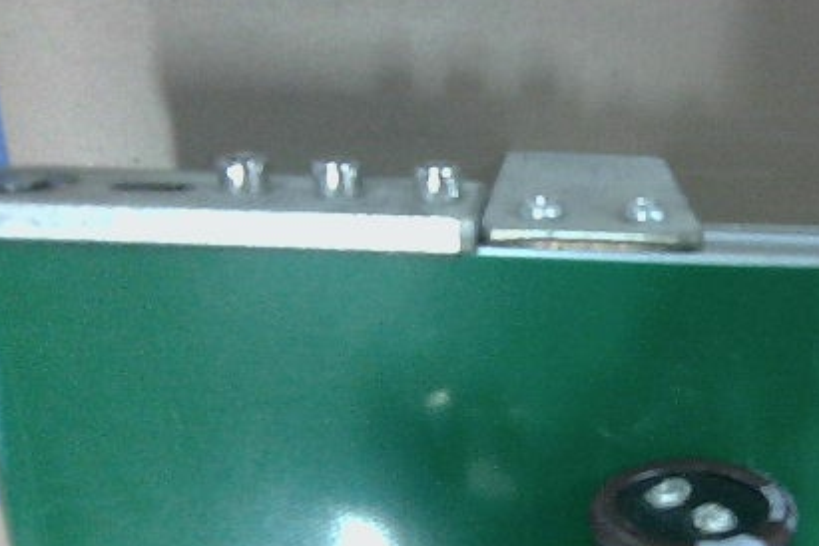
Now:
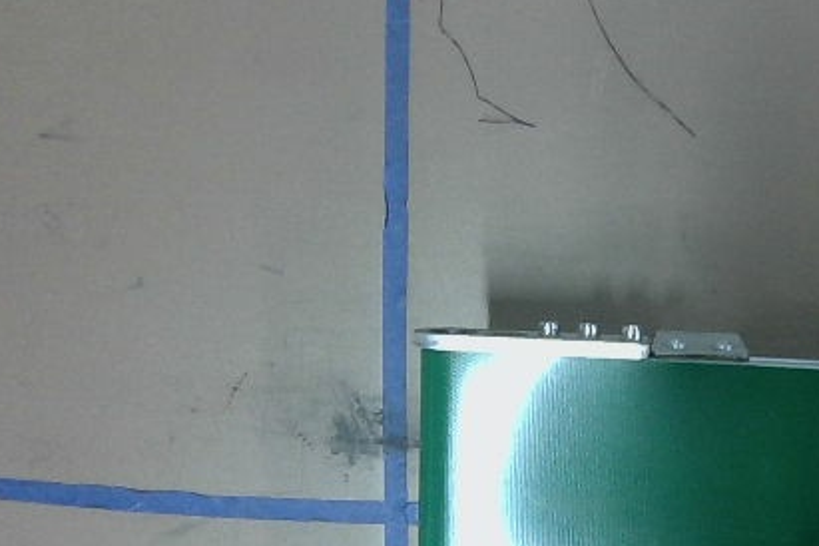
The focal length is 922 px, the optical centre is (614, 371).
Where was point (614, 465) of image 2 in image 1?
[412, 472]
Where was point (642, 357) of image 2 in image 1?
[459, 248]
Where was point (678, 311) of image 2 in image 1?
[545, 109]
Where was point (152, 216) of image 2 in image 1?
out of view
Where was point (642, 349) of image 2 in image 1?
[460, 229]
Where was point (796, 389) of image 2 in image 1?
[800, 311]
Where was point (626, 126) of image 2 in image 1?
out of view
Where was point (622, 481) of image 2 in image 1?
[432, 502]
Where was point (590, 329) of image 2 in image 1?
[340, 174]
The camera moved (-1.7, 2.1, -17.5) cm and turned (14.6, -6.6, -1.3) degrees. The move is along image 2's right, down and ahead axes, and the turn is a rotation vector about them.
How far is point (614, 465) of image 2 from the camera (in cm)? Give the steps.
Match in image 1: (412, 472)
Lens distortion: small
Corrected for the turn = (412, 472) rotated by (-14.6, 6.6, 1.3) degrees = (507, 714)
Disparity in y = 714 − 465 = 249 px
Pixels from centre = 714 − 371 = 343 px
Depth = (focal length × move down − pixels from centre × move ahead) / disparity = (922 × 2.1 − 343 × (-17.5)) / 249 = (1936.2 − (-6002.5)) / 249 = 7938.7 / 249 = 31.9 cm
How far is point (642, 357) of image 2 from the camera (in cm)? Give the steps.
Match in image 1: (459, 248)
Lens distortion: small
Corrected for the turn = (459, 248) rotated by (-14.6, 6.6, 1.3) degrees = (567, 482)
Disparity in y = 482 − 357 = 125 px
Pixels from centre = 482 − 371 = 111 px
Depth = (focal length × move down − pixels from centre × move ahead) / disparity = (922 × 2.1 − 111 × (-17.5)) / 125 = (1936.2 − (-1942.5)) / 125 = 3878.7 / 125 = 31.0 cm
